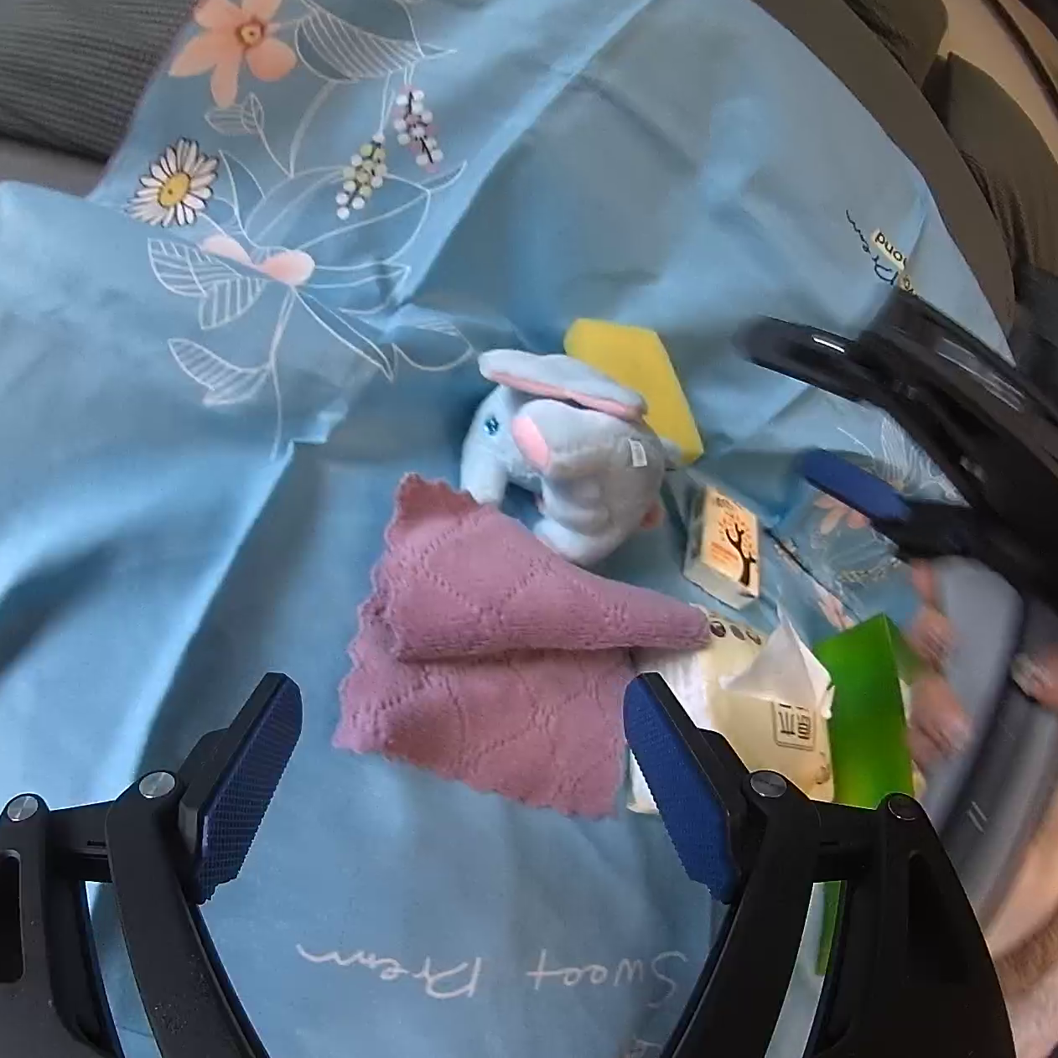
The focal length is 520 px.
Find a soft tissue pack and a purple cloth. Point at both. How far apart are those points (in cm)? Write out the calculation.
Soft tissue pack: at (762, 707), depth ≈ 19.4 cm
Purple cloth: at (494, 664), depth ≈ 19.5 cm
Offset in the image plane ≈ 12.4 cm
Depth offset = 19.5 − 19.4 = 0.1 cm
Total distance = √(offset in the image plane² + depth offset²) = √(12.4² + 0.1²) = 12.4 cm
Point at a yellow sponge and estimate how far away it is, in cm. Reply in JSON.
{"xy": [637, 370], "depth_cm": 27.9}
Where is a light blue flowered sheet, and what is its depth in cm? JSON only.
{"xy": [49, 555], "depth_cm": 13.5}
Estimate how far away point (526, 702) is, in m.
0.194
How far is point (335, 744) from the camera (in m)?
0.158
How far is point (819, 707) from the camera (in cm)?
20.9
